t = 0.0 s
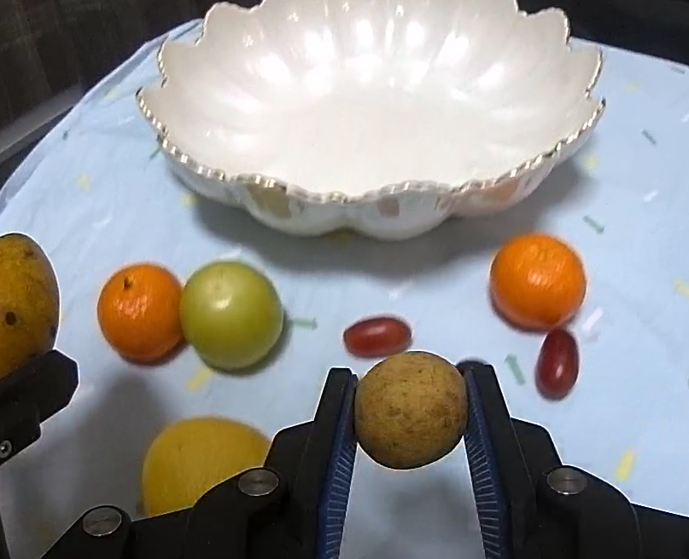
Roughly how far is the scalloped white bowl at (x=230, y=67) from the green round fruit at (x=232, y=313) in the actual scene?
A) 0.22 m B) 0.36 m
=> A) 0.22 m
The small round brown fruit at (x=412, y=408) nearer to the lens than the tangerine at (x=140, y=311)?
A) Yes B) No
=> A) Yes
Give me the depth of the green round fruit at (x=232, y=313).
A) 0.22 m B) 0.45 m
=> A) 0.22 m
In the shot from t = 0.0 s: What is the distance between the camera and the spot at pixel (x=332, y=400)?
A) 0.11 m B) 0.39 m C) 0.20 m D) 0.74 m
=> A) 0.11 m
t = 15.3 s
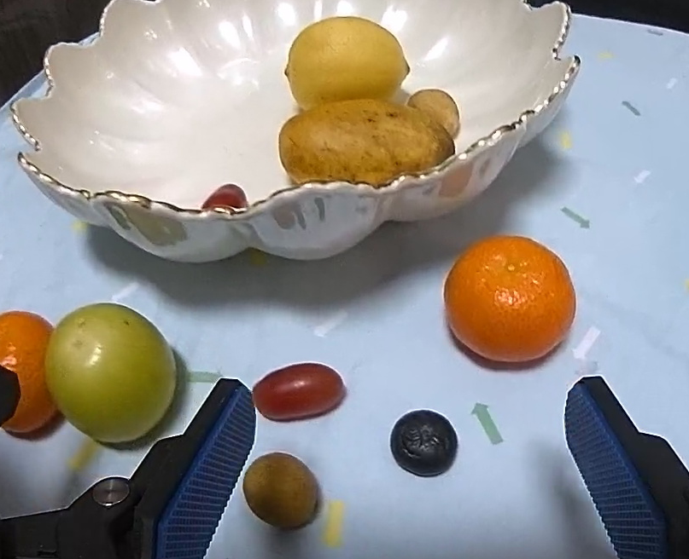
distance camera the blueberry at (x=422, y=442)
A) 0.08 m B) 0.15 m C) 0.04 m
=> B) 0.15 m
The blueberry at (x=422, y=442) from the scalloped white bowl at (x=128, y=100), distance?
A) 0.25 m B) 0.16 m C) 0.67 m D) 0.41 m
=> A) 0.25 m
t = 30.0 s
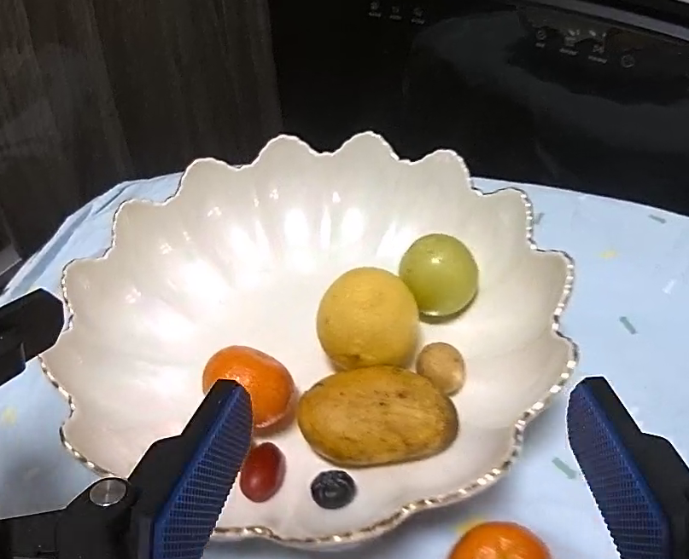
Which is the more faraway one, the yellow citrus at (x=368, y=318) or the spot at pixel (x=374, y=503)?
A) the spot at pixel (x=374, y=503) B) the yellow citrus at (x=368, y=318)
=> B) the yellow citrus at (x=368, y=318)
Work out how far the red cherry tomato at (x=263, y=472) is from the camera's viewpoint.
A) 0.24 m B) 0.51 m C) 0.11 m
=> A) 0.24 m
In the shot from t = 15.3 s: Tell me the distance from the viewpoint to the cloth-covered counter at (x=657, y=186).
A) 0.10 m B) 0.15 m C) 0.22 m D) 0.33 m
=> C) 0.22 m
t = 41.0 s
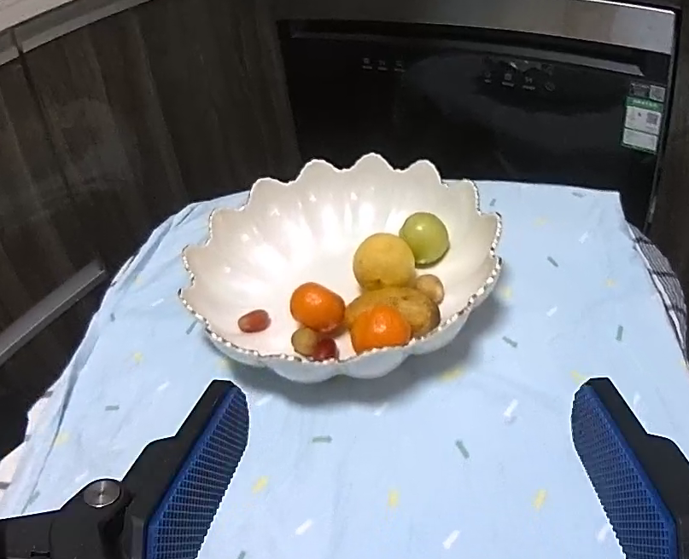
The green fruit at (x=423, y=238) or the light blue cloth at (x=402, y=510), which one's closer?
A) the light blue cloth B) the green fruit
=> A) the light blue cloth
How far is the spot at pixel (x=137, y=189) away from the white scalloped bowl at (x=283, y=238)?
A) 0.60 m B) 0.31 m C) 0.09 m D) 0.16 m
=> B) 0.31 m
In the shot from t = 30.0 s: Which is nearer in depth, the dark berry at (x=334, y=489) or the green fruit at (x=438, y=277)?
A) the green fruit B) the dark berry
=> B) the dark berry
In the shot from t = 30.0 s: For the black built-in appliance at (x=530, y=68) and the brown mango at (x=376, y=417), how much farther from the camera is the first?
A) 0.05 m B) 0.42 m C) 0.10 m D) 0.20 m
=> D) 0.20 m
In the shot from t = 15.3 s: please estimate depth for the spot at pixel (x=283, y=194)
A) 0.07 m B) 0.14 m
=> B) 0.14 m
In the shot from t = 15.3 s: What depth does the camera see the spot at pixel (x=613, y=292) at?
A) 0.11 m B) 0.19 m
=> B) 0.19 m
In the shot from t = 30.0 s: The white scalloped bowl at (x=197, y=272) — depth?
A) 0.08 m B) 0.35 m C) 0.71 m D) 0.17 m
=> B) 0.35 m
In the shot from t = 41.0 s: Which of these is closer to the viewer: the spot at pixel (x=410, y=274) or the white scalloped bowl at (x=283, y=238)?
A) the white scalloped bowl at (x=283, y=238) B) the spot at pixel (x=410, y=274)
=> B) the spot at pixel (x=410, y=274)
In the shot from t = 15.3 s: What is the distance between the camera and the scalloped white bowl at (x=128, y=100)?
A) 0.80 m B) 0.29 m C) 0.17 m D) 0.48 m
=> B) 0.29 m
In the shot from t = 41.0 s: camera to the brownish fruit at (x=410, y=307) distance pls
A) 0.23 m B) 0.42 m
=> B) 0.42 m
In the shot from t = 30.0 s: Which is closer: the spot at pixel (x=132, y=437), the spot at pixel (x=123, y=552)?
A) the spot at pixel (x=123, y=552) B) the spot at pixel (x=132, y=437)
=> A) the spot at pixel (x=123, y=552)
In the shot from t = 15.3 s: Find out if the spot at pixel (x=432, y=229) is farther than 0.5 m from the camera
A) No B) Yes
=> A) No
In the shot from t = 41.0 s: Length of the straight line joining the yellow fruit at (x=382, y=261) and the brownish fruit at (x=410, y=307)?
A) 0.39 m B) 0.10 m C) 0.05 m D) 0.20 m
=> C) 0.05 m
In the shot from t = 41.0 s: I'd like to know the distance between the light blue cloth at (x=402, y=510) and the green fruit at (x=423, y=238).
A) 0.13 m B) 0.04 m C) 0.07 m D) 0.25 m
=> D) 0.25 m
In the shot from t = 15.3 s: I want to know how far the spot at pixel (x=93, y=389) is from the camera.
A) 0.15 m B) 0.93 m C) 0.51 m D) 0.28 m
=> A) 0.15 m
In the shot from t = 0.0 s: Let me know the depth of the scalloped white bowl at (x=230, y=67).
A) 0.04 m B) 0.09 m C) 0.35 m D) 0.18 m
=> C) 0.35 m
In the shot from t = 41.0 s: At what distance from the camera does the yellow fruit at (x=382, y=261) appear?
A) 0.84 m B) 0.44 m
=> B) 0.44 m
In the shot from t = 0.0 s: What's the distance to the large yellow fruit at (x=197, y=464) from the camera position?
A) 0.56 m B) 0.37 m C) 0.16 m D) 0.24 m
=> C) 0.16 m
